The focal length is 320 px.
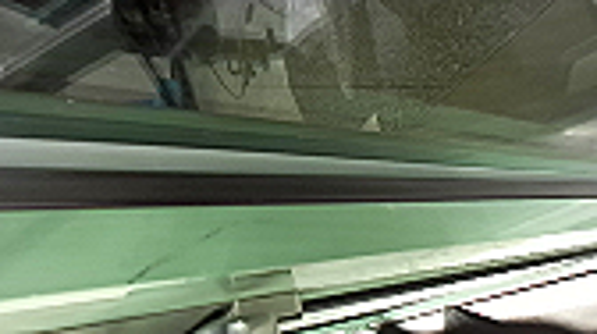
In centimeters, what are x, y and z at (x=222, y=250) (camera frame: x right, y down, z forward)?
(-3.5, 3.9, 14.9)

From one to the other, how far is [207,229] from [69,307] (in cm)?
6.2

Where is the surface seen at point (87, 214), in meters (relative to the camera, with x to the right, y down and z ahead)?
(-0.086, 0.020, 0.132)

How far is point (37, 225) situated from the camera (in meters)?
0.124

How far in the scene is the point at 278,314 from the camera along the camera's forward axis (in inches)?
7.03

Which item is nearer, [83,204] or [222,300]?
[83,204]

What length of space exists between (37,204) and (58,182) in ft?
0.039

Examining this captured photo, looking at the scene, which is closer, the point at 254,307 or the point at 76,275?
the point at 76,275

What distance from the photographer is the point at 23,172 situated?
5.10 inches

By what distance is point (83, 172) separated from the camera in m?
0.142

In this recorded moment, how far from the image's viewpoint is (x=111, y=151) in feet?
0.500

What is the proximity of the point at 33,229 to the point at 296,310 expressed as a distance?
13.1cm

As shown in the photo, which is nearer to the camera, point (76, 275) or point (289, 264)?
point (76, 275)

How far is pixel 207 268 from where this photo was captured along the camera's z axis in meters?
0.144

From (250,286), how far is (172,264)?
0.045 meters

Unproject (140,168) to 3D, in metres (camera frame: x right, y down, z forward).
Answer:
(-0.075, 0.001, 0.154)

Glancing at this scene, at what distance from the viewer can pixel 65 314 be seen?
0.135 meters

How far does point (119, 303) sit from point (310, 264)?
0.296 feet

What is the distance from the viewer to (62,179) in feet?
0.445

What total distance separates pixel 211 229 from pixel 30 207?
69mm

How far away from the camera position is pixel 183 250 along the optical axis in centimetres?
14.2
